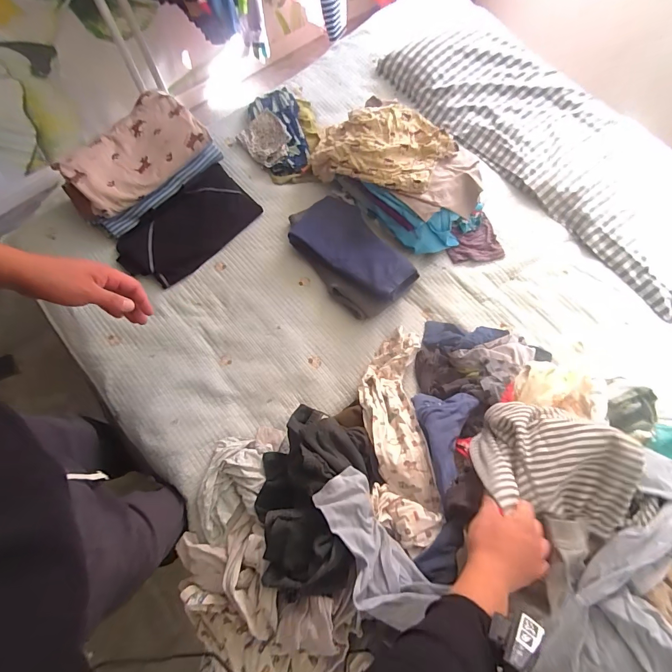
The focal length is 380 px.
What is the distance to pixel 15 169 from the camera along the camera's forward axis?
6.038 ft

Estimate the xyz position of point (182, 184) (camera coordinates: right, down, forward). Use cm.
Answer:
(-46.8, -46.3, 114.7)

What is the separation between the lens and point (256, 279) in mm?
1087

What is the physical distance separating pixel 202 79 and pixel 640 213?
7.321 ft

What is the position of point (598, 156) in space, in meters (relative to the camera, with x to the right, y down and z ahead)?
(0.820, -0.561, 1.175)

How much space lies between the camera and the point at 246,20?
4.791 ft

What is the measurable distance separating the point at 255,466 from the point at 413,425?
36.2 cm

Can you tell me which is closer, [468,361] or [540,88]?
[468,361]

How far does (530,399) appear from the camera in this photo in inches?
28.01

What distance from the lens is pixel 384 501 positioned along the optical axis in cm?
73.3

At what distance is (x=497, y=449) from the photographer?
664 millimetres

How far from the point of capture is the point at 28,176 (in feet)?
6.266

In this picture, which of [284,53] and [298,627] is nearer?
[298,627]

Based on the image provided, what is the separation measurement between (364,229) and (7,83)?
174.7cm

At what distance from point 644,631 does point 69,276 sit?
0.904m

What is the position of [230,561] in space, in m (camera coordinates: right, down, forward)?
(-0.224, 0.478, 0.797)

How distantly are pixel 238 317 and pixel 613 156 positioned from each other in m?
1.252

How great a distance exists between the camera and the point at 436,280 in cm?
108.0

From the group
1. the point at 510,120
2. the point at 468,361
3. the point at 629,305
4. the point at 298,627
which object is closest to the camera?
the point at 298,627

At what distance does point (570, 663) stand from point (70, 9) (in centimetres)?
251.4

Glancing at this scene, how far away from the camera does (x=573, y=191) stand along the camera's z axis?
114.1cm

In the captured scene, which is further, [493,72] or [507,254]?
[493,72]

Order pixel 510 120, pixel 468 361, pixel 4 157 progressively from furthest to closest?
1. pixel 4 157
2. pixel 510 120
3. pixel 468 361
